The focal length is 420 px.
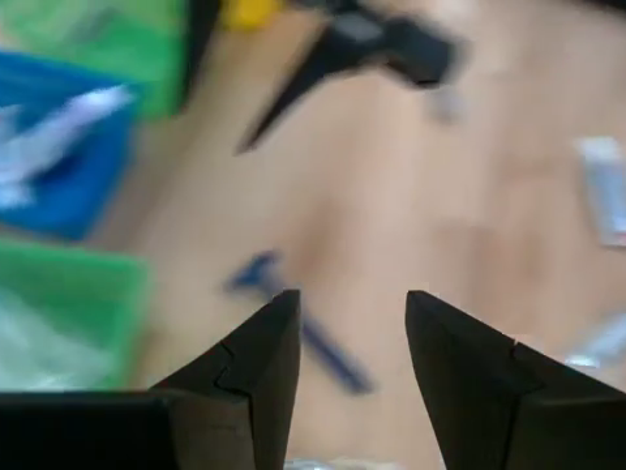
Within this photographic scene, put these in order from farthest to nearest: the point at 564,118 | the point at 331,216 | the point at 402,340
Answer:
the point at 564,118
the point at 331,216
the point at 402,340

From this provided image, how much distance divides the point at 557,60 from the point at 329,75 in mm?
360

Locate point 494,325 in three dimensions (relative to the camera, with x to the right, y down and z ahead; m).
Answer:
(0.132, 0.066, 0.303)

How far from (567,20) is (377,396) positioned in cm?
47.1

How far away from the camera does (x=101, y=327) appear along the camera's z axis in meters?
0.265

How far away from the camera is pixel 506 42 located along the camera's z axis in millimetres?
443

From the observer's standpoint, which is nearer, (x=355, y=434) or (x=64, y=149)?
(x=355, y=434)

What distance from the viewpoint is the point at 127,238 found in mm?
301

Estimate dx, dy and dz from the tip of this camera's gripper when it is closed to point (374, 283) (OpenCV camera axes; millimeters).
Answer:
(34, 15, 198)

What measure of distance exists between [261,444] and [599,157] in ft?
1.413

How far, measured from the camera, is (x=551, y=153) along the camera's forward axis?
382mm

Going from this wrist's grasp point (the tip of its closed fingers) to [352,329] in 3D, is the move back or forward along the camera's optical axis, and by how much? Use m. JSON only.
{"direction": "forward", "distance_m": 0.181}

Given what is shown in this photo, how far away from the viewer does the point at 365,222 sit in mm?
328

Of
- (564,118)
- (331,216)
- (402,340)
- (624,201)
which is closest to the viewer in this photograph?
(402,340)

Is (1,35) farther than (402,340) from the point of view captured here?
Yes

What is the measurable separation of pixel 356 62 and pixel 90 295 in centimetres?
21.2

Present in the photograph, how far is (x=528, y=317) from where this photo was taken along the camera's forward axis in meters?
0.309

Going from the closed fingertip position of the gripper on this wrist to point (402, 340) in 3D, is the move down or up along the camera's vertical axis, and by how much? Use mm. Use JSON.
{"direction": "down", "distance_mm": 53}

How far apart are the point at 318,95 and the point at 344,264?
0.162 metres

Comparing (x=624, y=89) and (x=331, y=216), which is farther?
(x=624, y=89)

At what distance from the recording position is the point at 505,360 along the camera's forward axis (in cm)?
6.7

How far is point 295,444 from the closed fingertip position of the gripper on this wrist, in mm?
183

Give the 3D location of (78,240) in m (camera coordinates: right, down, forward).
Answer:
(-0.161, 0.004, 0.291)

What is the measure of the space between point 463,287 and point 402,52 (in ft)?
0.604

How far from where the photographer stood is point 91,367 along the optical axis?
0.235 meters

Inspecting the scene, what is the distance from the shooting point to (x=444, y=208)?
34.3 centimetres

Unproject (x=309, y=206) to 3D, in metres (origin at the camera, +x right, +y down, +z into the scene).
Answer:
(-0.002, -0.022, 0.329)
